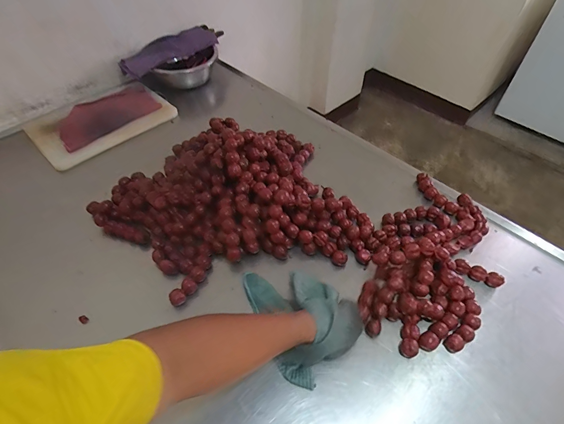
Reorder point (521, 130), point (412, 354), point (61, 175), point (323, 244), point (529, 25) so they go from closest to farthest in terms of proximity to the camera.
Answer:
point (412, 354) < point (323, 244) < point (61, 175) < point (529, 25) < point (521, 130)

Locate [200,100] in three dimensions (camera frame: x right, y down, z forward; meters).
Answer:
(-0.303, -0.416, 1.254)

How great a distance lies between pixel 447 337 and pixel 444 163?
1712 millimetres

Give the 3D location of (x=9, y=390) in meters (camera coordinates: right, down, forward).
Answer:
(-0.181, 0.118, 0.222)

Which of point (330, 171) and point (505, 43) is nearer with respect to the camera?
point (330, 171)

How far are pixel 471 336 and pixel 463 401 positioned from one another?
12.2 cm

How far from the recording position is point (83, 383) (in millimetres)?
289

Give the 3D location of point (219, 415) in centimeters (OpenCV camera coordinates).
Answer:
(-11.1, 35.9, 59.3)

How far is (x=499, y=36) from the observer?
2058 millimetres

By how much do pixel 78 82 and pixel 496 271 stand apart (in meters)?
1.336

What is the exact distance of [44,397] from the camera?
24.6cm

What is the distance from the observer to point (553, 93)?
6.697 ft

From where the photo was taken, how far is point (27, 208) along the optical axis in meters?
0.957

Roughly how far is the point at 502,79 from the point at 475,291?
211.0 centimetres

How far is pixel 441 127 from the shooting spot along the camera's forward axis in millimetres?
2300

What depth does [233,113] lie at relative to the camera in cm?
128.7

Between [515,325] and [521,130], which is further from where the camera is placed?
[521,130]

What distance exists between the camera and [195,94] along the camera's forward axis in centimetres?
125.0

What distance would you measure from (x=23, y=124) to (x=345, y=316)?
111.7 cm

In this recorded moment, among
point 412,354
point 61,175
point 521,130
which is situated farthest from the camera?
point 521,130

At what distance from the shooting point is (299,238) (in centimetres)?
81.3

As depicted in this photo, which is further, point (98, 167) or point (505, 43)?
point (505, 43)

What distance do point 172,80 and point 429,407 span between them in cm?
120.6
